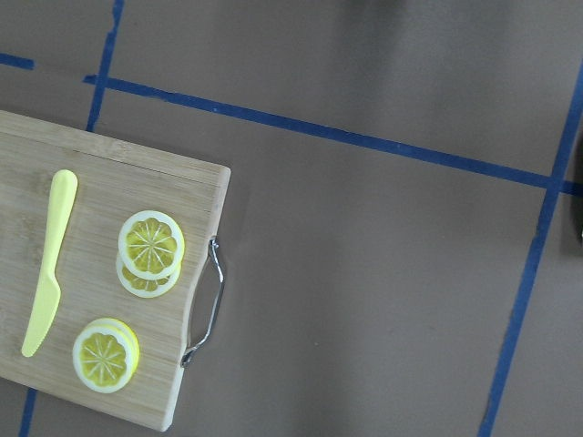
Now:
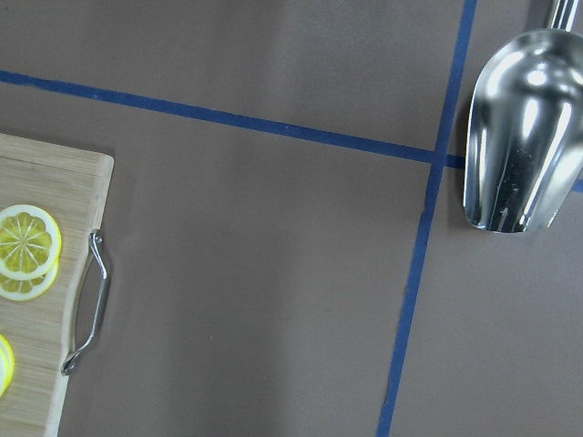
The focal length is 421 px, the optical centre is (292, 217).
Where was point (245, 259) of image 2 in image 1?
[351, 272]
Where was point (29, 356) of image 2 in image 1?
[152, 348]
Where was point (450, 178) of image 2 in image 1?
[565, 205]
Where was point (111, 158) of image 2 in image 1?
[229, 170]
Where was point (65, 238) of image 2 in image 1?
[187, 243]
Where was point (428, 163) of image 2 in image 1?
[543, 188]
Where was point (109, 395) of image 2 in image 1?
[219, 388]
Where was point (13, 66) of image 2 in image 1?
[141, 80]
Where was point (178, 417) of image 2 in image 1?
[281, 414]
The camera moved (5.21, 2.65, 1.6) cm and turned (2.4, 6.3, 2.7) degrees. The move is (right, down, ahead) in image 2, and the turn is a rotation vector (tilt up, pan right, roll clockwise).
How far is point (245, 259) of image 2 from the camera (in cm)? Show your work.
In image 1: (351, 272)
Lens distortion: small
With the camera's turn undone = (351, 272) rotated by (-2.4, -6.3, -2.7) degrees = (307, 288)
Parallax in x = 307 - 245 = 62 px
Pixels from centre = 307 - 292 = 15 px
Depth = (focal length * move right - pixels from centre * move ahead) / parallax = (421 * 5.21 - 15 * 1.6) / 62 = (2193.41 - 24) / 62 = 2169.41 / 62 = 35.0 cm
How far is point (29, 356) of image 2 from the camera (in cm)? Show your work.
In image 1: (152, 348)
Lens distortion: small
With the camera's turn undone = (152, 348) rotated by (-2.4, -6.3, -2.7) degrees = (103, 382)
Parallax in x = 103 - 29 = 74 px
Pixels from centre = 103 - 292 = -189 px
Depth = (focal length * move right - pixels from centre * move ahead) / parallax = (421 * 5.21 - (-189) * 1.6) / 74 = (2193.41 - (-302.4)) / 74 = 2495.81 / 74 = 33.7 cm
